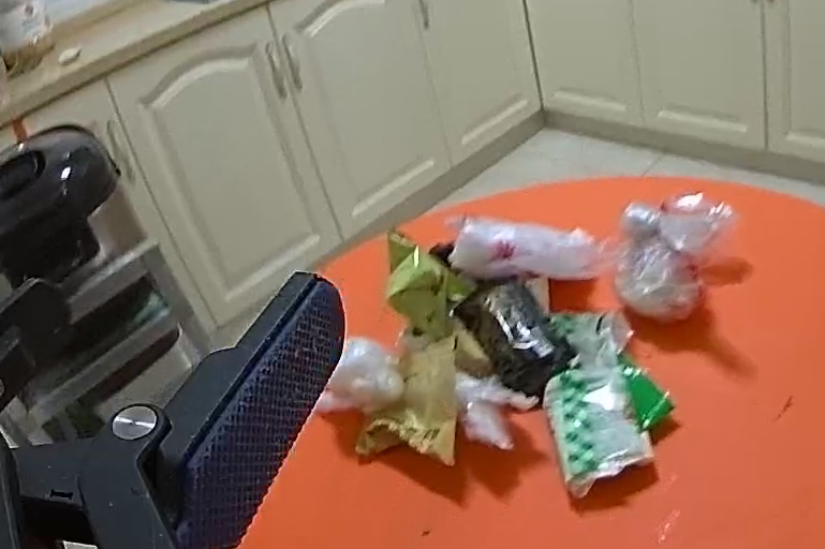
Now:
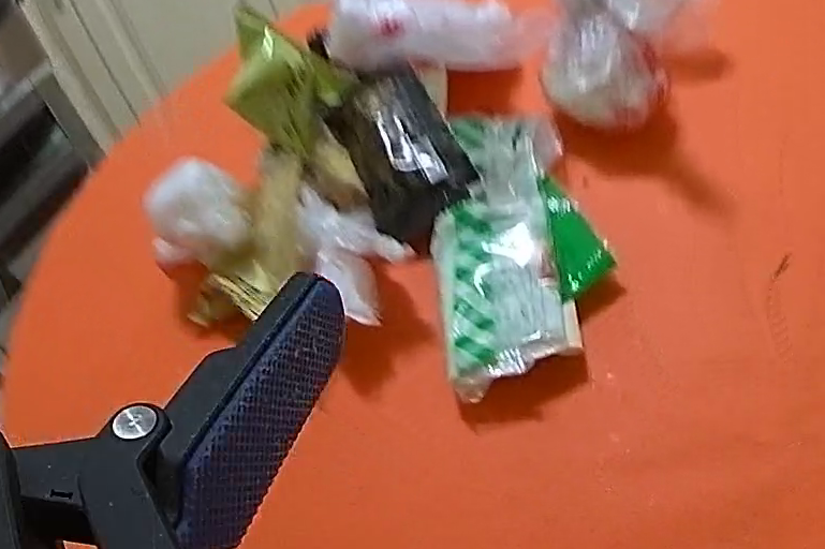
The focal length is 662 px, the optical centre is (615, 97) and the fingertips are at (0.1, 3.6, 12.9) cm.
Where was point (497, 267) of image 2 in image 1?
[592, 411]
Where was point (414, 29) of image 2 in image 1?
[523, 251]
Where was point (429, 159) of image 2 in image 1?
[539, 341]
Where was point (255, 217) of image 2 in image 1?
[407, 377]
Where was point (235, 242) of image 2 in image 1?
[396, 396]
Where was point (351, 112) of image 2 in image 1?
[475, 307]
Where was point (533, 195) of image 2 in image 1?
[614, 365]
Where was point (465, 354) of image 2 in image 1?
[576, 465]
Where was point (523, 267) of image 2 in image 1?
[610, 410]
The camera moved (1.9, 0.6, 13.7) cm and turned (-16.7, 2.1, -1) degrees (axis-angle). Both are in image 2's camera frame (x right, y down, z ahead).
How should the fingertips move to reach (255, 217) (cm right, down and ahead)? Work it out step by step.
Match in image 1: (407, 377)
Lens distortion: too large to triangulate
Depth by eye ≈ 26.5 cm
Right of the camera ≈ -16.3 cm
Down from the camera ≈ 5.4 cm
From the fingertips = (right, down, depth) - fingertips = (-16.3, 5.4, 26.5) - (0.1, 3.6, 12.9) = (-16.4, 1.8, 13.6) cm
If I closed now, would that point be between the fingertips? no
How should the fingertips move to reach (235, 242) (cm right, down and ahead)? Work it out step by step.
Match in image 1: (396, 396)
Lens distortion: too large to triangulate
Depth by eye ≈ 25.4 cm
Right of the camera ≈ -16.9 cm
Down from the camera ≈ 6.5 cm
From the fingertips = (right, down, depth) - fingertips = (-16.9, 6.5, 25.4) - (0.1, 3.6, 12.9) = (-17.0, 2.9, 12.5) cm
If I closed now, would that point be between the fingertips? no
